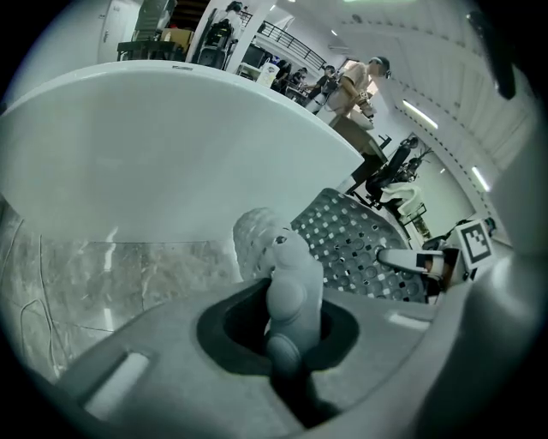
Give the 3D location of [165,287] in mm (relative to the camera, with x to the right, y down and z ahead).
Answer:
(-271, 176, 245)

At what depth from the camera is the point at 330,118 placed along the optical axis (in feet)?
3.809

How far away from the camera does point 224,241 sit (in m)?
0.360

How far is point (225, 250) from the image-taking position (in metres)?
0.350

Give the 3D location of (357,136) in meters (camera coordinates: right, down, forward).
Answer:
(0.804, -0.776, 0.996)

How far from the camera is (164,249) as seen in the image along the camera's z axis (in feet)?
0.914

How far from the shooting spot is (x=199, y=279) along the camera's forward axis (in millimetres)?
291

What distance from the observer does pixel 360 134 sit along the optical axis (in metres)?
0.957

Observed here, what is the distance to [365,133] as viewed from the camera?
923 millimetres

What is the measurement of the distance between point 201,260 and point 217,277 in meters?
0.063

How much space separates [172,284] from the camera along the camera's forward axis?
0.256 metres
